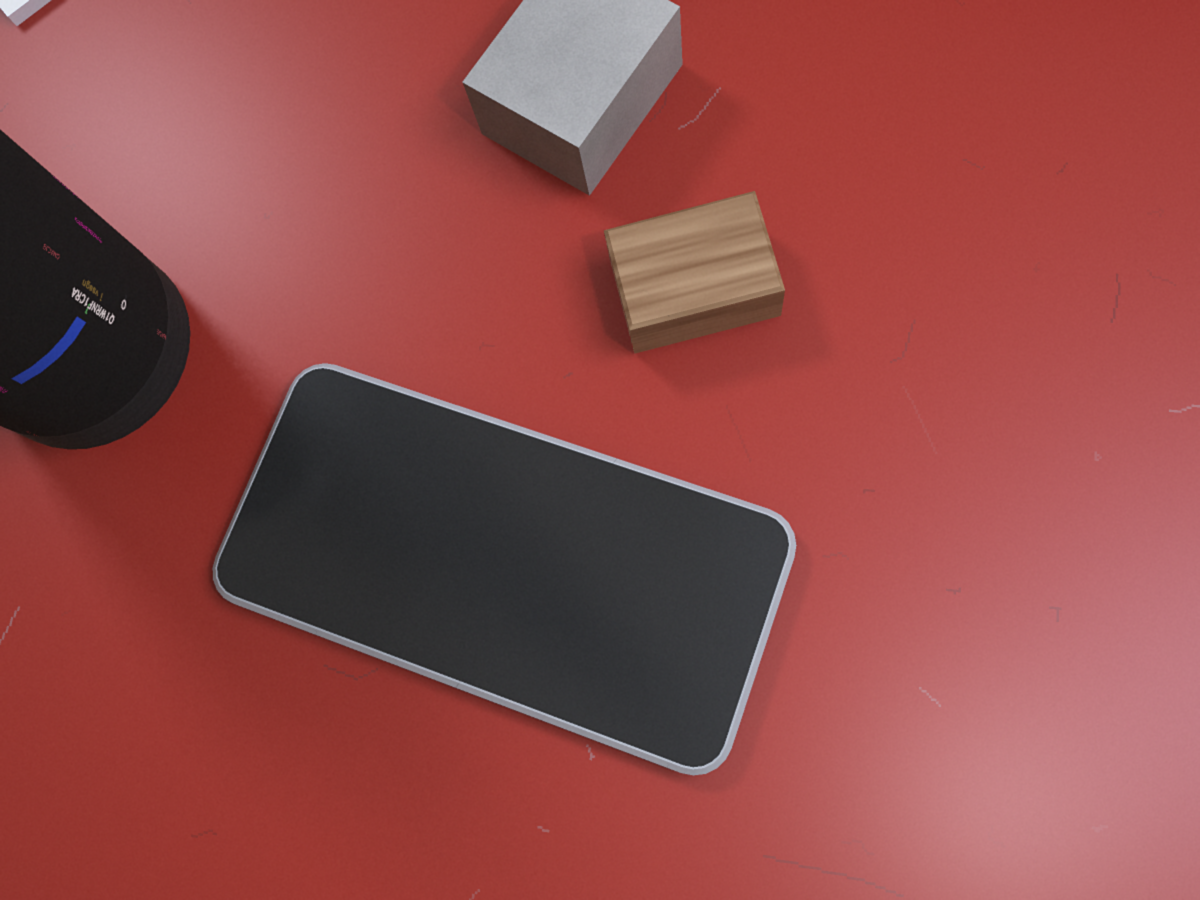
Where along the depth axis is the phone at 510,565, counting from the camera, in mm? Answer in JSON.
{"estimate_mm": 314}
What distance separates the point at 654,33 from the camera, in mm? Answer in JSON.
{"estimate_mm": 327}
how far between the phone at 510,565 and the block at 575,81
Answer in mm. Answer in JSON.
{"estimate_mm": 136}
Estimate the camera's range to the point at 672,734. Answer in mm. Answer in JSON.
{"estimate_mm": 299}
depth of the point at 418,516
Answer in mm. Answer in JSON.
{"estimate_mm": 319}
